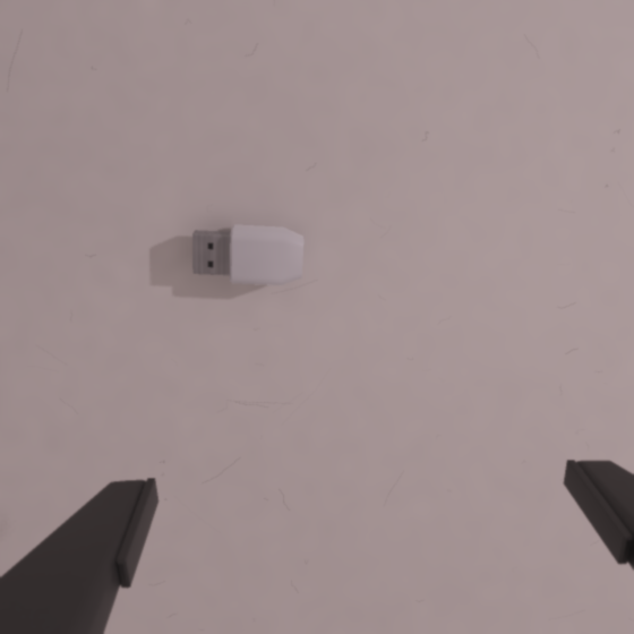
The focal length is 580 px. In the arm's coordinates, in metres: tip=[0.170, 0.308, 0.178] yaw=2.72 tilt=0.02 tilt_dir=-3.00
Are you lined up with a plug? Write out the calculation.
Plug: at (249, 254)
Where the gripper would land: (329, 319)
Gap right in the picture: about -0.023 m
Gap up in the picture: about 0.025 m
Picture right, in the arm's axes = (cos(yaw), sin(yaw)) = (cos(2.72), sin(2.72)) = (-0.912, 0.409)
Picture up, in the arm's axes = (-sin(yaw), cos(yaw)) = (-0.409, -0.912)
Move = gap right * picture right + gap up * picture up = -0.023 * (-0.912, 0.409) + 0.025 * (-0.409, -0.912) = (0.011, -0.032) m
Goal = tip + move = (0.170, 0.308) + (0.011, -0.032) = (0.181, 0.276) m
Length of the move = sqrt(0.011^2 + (-0.032)^2) = 0.034 m
Lined up (within 0.02 m)? 0.034 >= 0.02, so no
